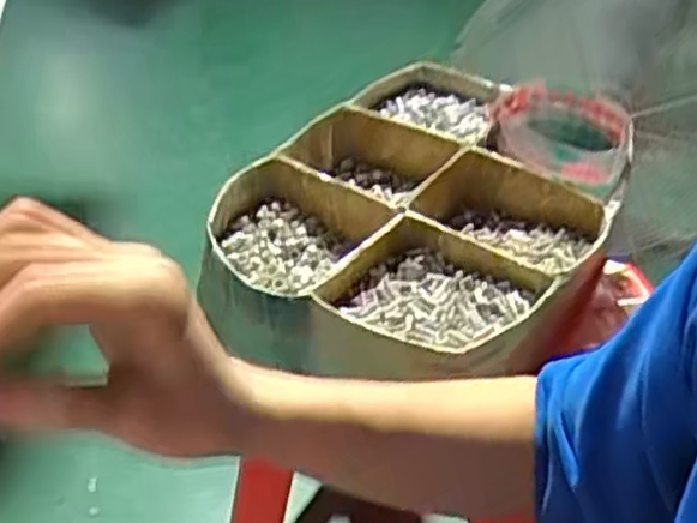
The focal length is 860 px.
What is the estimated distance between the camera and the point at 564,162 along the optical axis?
704mm

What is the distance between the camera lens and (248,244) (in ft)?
2.227

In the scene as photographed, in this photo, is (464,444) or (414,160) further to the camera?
(414,160)

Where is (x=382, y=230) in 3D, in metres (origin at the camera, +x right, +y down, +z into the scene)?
(0.025, -0.022, 0.629)

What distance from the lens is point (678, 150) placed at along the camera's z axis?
50.83 inches

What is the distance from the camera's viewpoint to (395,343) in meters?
0.556

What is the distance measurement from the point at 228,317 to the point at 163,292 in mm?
296

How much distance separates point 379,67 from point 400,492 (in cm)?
188.0

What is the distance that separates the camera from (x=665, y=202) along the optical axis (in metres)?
1.276

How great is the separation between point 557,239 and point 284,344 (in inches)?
9.58

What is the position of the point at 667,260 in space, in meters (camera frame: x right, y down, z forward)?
(0.480, -0.001, 1.288)

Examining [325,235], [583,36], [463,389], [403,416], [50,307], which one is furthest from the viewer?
[583,36]

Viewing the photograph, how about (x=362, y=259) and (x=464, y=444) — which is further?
(x=362, y=259)

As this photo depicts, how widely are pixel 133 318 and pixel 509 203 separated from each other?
488 mm

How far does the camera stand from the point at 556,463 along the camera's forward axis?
0.404 metres

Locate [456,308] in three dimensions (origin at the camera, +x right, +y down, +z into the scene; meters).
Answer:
(0.077, 0.034, 0.616)

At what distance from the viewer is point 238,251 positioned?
2.193ft

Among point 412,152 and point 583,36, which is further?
point 583,36

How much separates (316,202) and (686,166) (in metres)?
0.817

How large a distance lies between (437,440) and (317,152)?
38.7 cm

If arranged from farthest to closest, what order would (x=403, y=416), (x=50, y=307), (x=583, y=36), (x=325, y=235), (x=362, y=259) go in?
(x=583, y=36)
(x=325, y=235)
(x=362, y=259)
(x=403, y=416)
(x=50, y=307)

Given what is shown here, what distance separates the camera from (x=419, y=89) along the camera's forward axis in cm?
80.1

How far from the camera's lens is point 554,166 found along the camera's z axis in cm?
71.0
